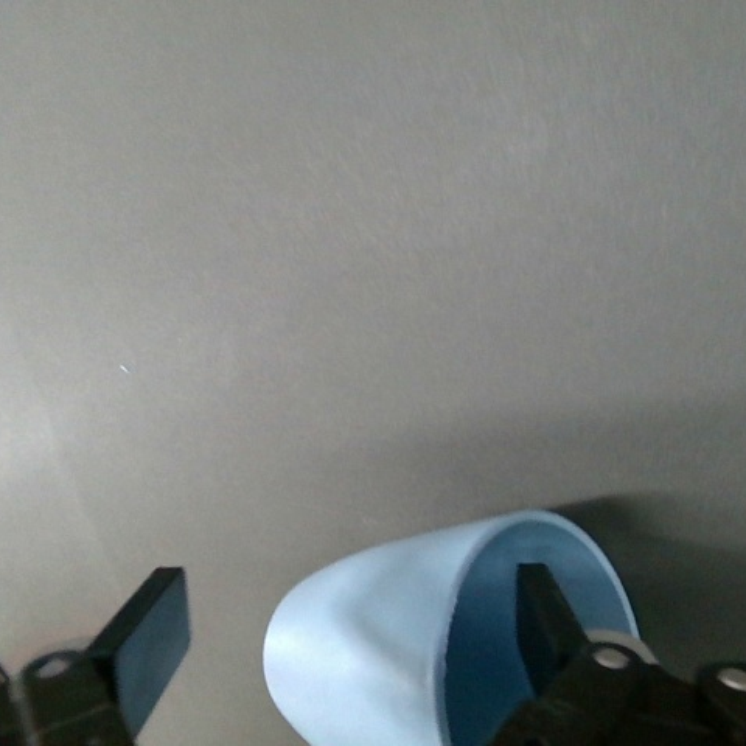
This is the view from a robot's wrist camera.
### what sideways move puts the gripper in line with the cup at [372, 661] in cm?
0.6 cm to the right

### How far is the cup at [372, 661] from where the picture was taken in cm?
about 14.4 cm

